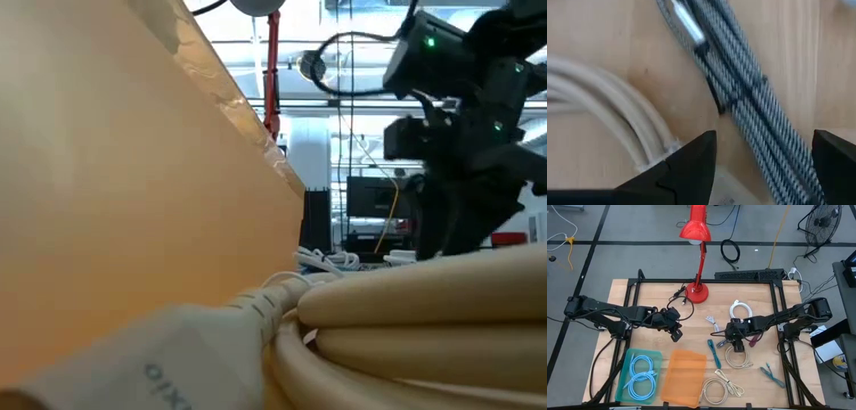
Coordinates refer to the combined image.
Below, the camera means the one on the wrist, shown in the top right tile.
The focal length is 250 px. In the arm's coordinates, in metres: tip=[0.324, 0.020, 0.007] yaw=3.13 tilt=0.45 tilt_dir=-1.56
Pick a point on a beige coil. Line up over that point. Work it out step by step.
Beige coil: pixel (579, 103)
Spot straight below the gripper: (762, 138)
Offset right in the picture ≈ -0.080 m
Offset up in the picture ≈ 0.016 m
Picture right, in the arm's axes = (cos(yaw), sin(yaw)) = (cos(3.13), sin(3.13)) = (-1.000, 0.012)
Picture up, in the arm's axes = (-sin(yaw), cos(yaw)) = (-0.012, -1.000)
Move = offset right × picture right + offset up × picture up = -0.080 × (-1.000, 0.012) + 0.016 × (-0.012, -1.000) = (0.080, -0.017) m
Goal = tip + move = (0.324, 0.020) + (0.080, -0.017) = (0.404, 0.003) m
Length of the move = √(0.080² + (-0.017)²) = 0.082 m
Lined up before moving (within 0.02 m)? 0.082 ≥ 0.02, so no
